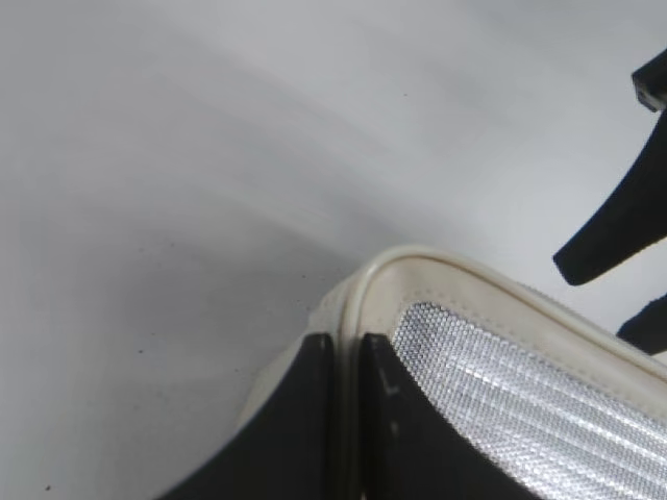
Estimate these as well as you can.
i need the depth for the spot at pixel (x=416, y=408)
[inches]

It's about 3.3in away.

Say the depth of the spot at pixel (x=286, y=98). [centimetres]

The camera is 29.4cm from the spot at pixel (x=286, y=98).

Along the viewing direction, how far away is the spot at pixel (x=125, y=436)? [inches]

The depth is 8.7in.

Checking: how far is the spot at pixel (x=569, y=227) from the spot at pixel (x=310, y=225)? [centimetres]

About 16.5cm.

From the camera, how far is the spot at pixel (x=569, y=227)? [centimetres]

It's about 31.9cm away.

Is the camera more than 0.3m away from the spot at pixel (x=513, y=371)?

nope

